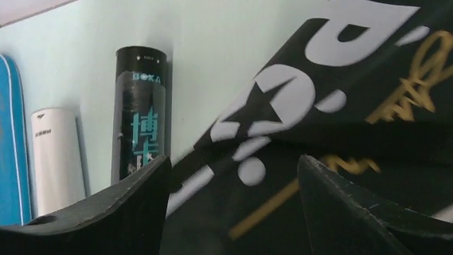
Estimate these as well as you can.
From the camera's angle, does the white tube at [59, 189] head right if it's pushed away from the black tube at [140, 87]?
No
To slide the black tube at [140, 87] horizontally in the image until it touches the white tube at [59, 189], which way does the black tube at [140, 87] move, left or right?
Left
